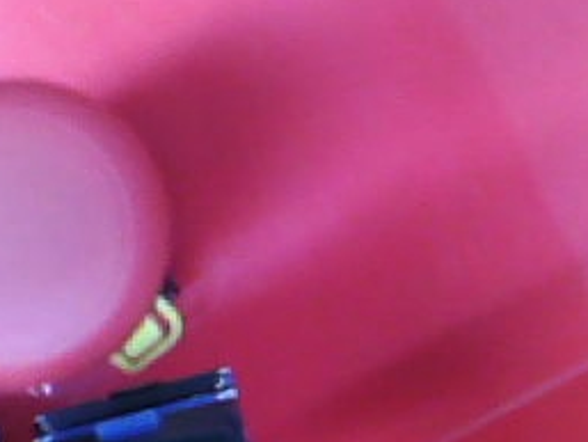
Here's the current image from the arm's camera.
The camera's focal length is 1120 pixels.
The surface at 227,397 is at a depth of 145 mm.
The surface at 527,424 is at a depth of 211 mm.
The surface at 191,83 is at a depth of 213 mm.
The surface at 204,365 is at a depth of 211 mm.
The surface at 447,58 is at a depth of 219 mm.
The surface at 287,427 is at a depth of 212 mm.
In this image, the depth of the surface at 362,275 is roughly 215 mm.
